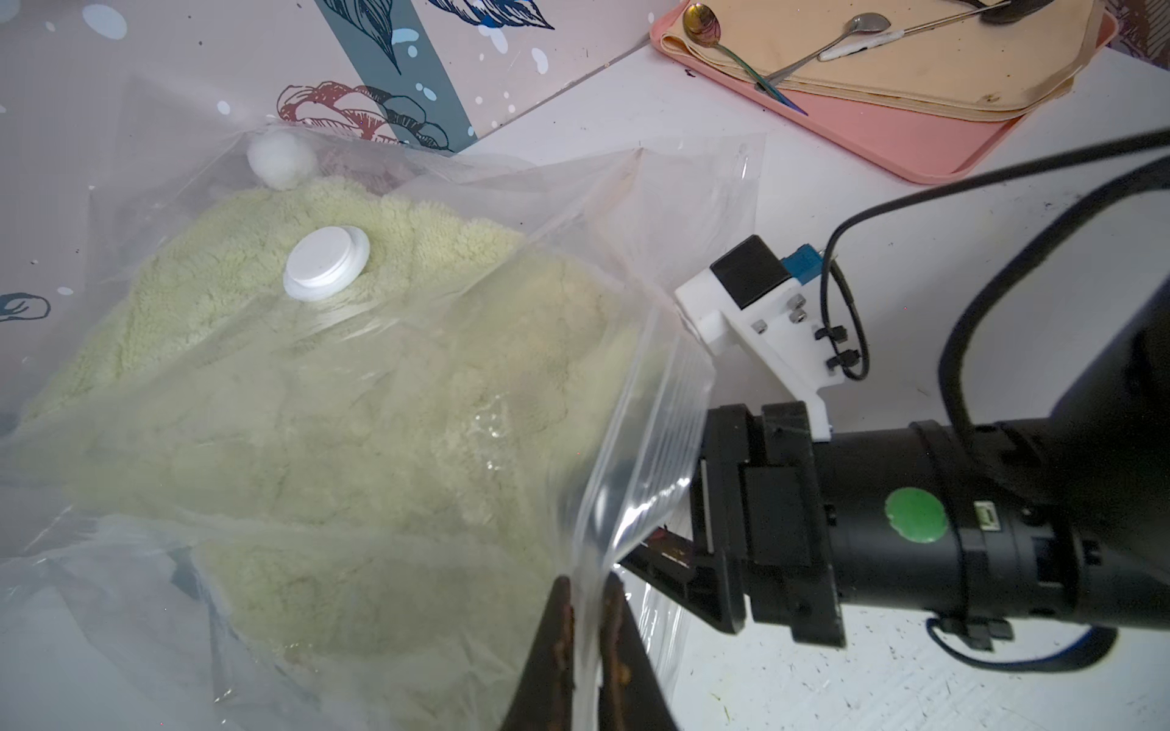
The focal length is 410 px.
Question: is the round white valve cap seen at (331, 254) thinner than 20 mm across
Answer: Nope

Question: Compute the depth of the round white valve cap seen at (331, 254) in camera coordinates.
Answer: Roughly 23.1 cm from the viewpoint.

